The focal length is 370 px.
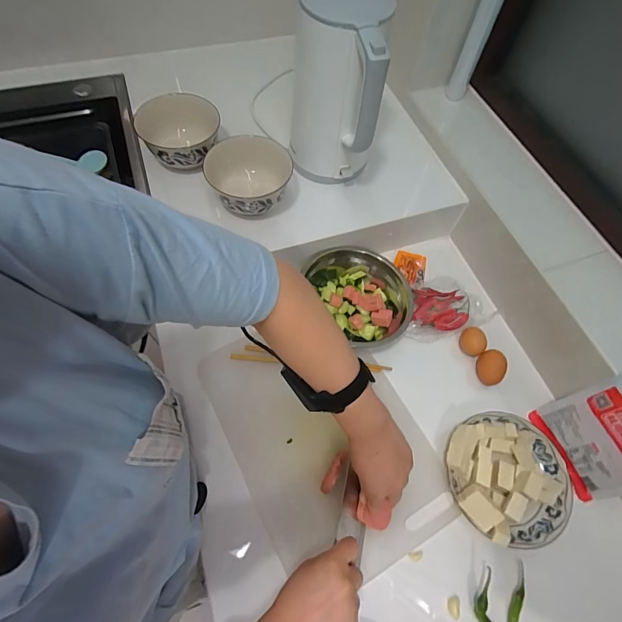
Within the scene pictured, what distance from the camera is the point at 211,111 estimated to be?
61.2 cm

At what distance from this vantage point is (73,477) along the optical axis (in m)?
0.228

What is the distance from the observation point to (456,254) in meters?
0.732

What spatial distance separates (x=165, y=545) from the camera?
1.178 feet

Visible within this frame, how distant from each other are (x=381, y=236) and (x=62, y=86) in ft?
2.269

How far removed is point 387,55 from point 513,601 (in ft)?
2.323

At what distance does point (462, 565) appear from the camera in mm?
495

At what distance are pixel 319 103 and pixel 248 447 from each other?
62.6 cm

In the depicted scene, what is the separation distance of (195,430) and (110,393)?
356 mm

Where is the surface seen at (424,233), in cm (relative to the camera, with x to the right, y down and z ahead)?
(22.7, -15.5, 74.1)

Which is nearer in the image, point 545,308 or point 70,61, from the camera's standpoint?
point 545,308

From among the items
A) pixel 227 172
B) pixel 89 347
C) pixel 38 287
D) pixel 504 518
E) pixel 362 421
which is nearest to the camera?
pixel 38 287

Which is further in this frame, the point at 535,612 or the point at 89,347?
the point at 535,612

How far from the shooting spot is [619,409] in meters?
0.506

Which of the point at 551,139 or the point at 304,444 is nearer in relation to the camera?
the point at 304,444

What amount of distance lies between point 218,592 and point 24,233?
1.630 feet

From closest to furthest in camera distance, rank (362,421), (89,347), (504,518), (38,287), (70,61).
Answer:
(38,287), (89,347), (362,421), (504,518), (70,61)

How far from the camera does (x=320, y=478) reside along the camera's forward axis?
1.743ft

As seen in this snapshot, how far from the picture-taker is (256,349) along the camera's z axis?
0.618 m

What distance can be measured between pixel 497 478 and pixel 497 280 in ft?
1.181

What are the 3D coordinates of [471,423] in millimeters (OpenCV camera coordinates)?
(244, 171, 562)

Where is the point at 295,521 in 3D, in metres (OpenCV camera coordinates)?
(-0.021, 0.292, 0.512)

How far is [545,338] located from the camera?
664 mm
